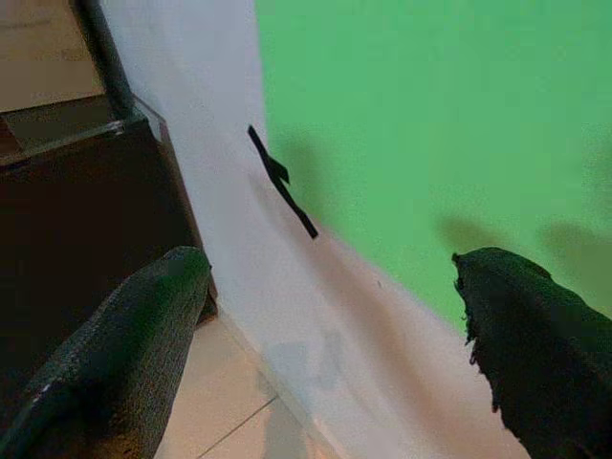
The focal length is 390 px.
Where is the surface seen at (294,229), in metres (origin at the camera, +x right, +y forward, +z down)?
(-0.012, 0.381, 0.005)

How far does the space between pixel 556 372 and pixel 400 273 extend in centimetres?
20.0

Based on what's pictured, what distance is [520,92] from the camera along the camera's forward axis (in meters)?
0.141

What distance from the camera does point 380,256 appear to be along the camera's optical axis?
275mm

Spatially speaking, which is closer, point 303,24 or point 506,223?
point 506,223

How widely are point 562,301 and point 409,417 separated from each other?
34.6 cm

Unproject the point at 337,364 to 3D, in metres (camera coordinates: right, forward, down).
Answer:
(0.038, 0.472, 0.170)

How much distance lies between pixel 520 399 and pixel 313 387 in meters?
0.644

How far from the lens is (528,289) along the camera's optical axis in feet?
0.248

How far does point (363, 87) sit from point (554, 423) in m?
0.181

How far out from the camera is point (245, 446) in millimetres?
779

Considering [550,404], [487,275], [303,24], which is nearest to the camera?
[550,404]

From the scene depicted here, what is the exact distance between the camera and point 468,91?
0.521 ft

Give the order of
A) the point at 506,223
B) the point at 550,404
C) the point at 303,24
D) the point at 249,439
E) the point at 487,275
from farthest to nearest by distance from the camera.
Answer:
the point at 249,439 > the point at 303,24 > the point at 506,223 > the point at 487,275 > the point at 550,404

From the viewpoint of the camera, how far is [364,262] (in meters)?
0.298

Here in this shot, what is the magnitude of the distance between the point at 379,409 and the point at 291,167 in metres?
0.289

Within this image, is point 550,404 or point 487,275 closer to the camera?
point 550,404

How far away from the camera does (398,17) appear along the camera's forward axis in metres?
0.173

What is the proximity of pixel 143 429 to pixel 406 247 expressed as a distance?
0.200 m

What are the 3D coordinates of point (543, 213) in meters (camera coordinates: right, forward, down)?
(0.094, 0.152, -0.004)

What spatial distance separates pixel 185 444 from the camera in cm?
79.0

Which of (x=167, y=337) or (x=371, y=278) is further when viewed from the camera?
(x=371, y=278)

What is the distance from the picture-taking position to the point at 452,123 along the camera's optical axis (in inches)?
6.77
